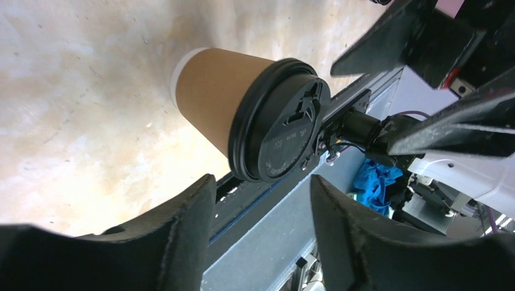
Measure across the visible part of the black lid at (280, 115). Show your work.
Physical size ≈ 8.4 cm
Endpoints: (248, 180), (306, 64)
Size in the image = √((306 − 248)² + (180 − 64)²) = 130 px
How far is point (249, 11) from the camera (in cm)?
23.2
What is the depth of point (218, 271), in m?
0.42
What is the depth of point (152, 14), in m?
0.17
